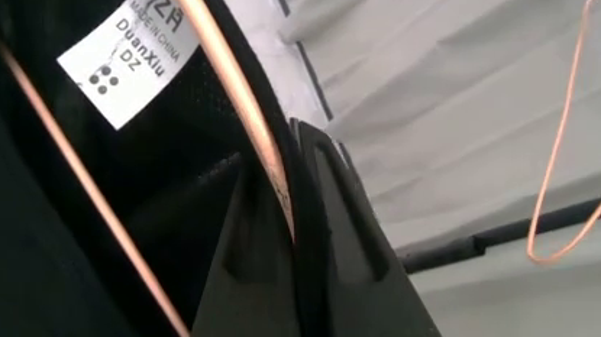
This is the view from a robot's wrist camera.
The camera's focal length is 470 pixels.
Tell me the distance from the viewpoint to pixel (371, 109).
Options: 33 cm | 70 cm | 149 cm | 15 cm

149 cm

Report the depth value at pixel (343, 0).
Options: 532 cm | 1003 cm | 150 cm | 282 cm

150 cm

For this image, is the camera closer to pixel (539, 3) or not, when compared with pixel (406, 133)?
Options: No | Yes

Yes

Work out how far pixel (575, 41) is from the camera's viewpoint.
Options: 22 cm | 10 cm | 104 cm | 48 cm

104 cm

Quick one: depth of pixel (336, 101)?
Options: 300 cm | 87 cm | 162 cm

162 cm

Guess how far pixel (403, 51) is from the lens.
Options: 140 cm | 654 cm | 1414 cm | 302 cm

140 cm

